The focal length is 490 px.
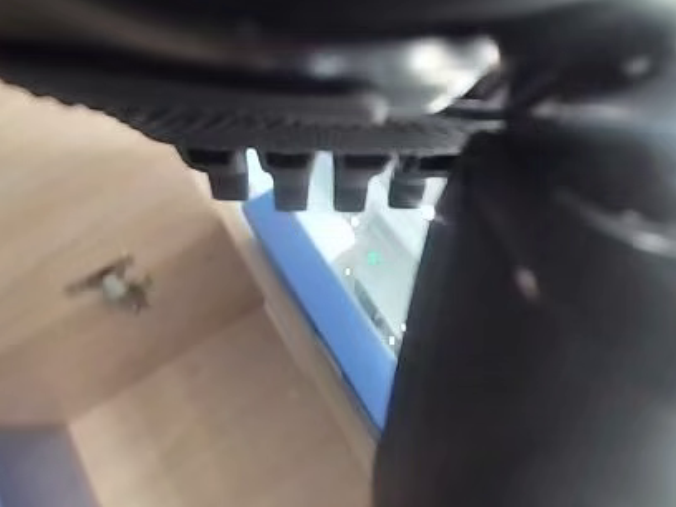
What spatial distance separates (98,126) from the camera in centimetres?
29.3

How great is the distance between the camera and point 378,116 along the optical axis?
0.061 metres

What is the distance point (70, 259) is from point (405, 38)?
14.28 inches

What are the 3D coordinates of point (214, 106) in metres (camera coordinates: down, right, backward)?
(-0.018, -0.015, -0.060)

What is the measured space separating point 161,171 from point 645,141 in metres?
0.328

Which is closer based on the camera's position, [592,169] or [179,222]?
[592,169]

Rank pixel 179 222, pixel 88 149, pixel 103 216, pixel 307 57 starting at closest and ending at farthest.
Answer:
1. pixel 307 57
2. pixel 88 149
3. pixel 103 216
4. pixel 179 222

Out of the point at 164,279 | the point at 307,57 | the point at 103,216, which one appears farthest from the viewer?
the point at 164,279

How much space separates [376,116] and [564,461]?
0.045 m

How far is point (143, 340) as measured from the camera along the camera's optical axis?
0.472m

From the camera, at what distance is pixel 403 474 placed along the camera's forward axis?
0.065 m

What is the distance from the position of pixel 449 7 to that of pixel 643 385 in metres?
0.047

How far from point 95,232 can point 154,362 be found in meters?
0.195

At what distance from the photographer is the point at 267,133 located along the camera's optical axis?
0.224 ft

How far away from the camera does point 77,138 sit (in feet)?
0.950

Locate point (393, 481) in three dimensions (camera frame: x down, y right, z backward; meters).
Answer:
(0.031, 0.007, -0.067)

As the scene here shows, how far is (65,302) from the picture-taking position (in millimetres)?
381

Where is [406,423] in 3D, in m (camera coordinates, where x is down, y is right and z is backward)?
(0.023, 0.009, -0.067)

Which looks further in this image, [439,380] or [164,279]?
[164,279]

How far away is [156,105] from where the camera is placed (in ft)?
0.202

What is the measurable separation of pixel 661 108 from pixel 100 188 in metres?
0.333

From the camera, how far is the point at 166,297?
44.7 cm
